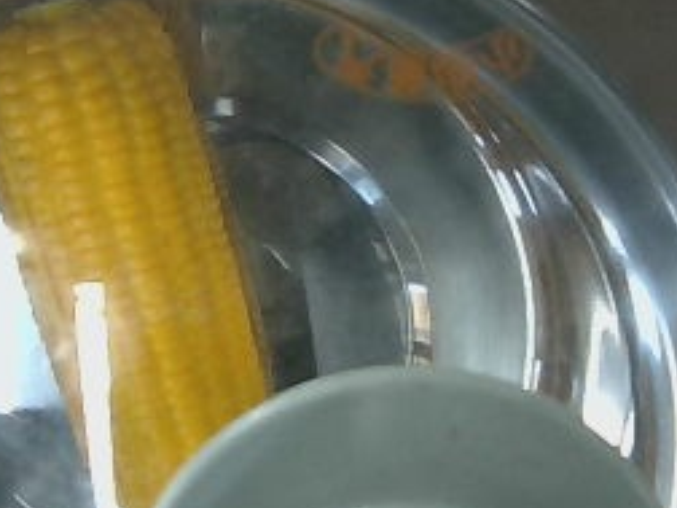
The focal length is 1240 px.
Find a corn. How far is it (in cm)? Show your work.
Position in the image: (95, 154)
Edge pixels: (29, 287), (227, 221)
Apparent span = √((227 - 29)² + (287 - 221)²) = 209 px
Actual span ≈ 4.5 cm
Distance from the camera = focal length × actual span / apparent span = 1240 × 4.5 / 209 = 26.7 cm
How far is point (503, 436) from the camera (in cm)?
14.7
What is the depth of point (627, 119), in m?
0.239
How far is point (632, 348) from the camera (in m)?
0.260
